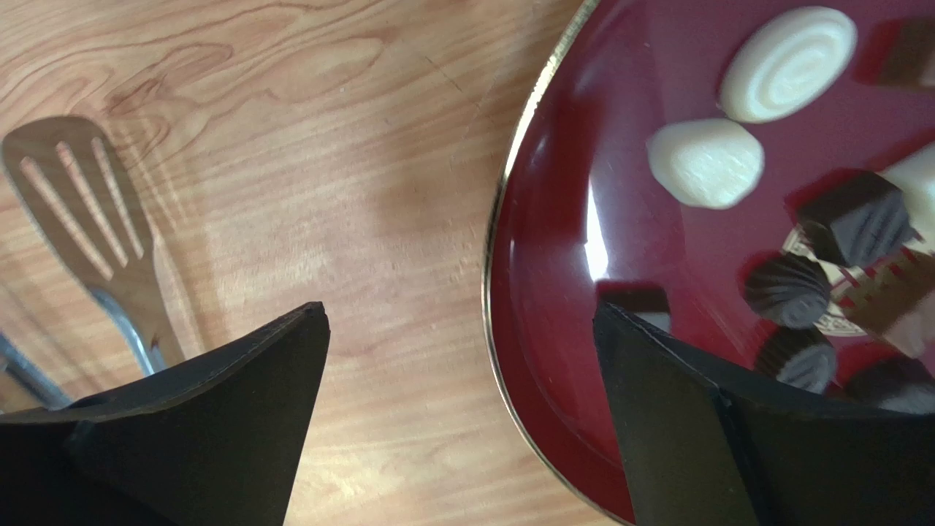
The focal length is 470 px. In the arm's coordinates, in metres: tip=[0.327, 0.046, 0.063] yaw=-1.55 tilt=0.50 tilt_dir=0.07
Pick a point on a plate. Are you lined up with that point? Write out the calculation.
Plate: at (570, 218)
Going straight down, the gripper lands at: (463, 262)
Error right in the picture: about 0.040 m
Error up in the picture: about 0.019 m
Picture right, in the arm's axes = (cos(yaw), sin(yaw)) = (cos(-1.55), sin(-1.55)) = (0.021, -1.000)
Picture up, in the arm's axes = (-sin(yaw), cos(yaw)) = (1.000, 0.021)
Move = error right * picture right + error up * picture up = 0.040 * (0.021, -1.000) + 0.019 * (1.000, 0.021) = (0.020, -0.040) m
New position = tip + move = (0.327, 0.046) + (0.020, -0.040) = (0.347, 0.006) m
Distance to move = sqrt(0.020^2 + (-0.040)^2) = 0.045 m
Lined up (within 0.02 m)? 0.045 >= 0.02, so no
